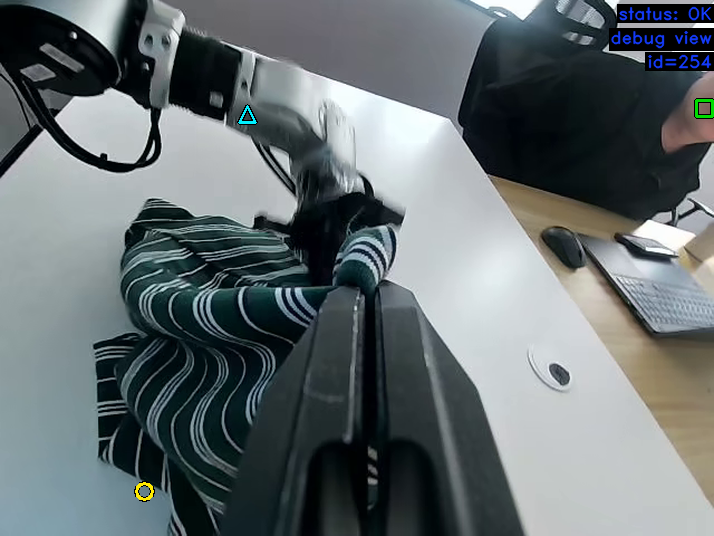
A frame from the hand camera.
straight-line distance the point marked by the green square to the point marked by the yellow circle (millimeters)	1119
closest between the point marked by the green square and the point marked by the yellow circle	point marked by the yellow circle
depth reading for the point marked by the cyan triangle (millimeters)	274
